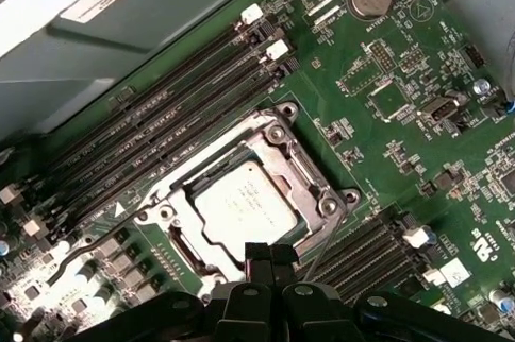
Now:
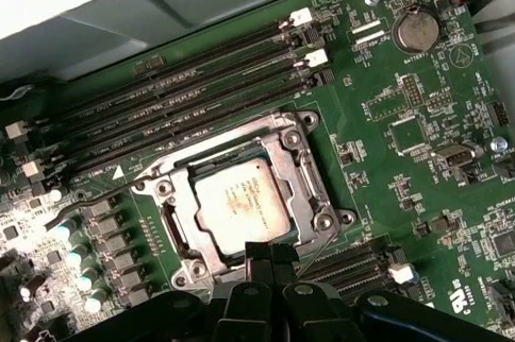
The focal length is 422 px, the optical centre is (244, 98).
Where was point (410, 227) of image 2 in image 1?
[415, 190]
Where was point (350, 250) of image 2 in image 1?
[363, 226]
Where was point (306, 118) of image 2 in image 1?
[286, 109]
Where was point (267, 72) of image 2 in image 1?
[236, 75]
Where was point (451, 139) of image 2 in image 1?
[433, 93]
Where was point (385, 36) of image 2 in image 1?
[342, 10]
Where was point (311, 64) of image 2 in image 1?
[273, 57]
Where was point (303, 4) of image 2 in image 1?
[252, 1]
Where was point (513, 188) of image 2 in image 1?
[506, 126]
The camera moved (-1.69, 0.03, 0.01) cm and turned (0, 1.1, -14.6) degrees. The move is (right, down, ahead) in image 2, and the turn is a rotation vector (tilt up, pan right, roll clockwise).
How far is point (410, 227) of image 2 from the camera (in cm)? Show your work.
Match in image 1: (415, 190)
Lens distortion: small
Without the rotation = (415, 190) rotated by (0, -1.1, 14.6) degrees = (377, 228)
Parallax in x = 377 - 410 = -33 px
Pixels from centre = 377 - 244 = 133 px
Depth = (focal length * move right - pixels from centre * move ahead) / parallax = (422 * (-1.69) - 133 * 0.01) / (-33) = (-713.18 - 1.33) / (-33) = -714.51 / (-33) = 21.7 cm
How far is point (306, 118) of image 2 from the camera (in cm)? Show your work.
Match in image 1: (286, 109)
Lens distortion: small
Without the rotation = (286, 109) rotated by (0, -1.1, 14.6) degrees = (274, 118)
Parallax in x = 274 - 306 = -32 px
Pixels from centre = 274 - 244 = 30 px
Depth = (focal length * move right - pixels from centre * move ahead) / parallax = (422 * (-1.69) - 30 * 0.01) / (-32) = (-713.18 - 0.3) / (-32) = -713.48 / (-32) = 22.3 cm
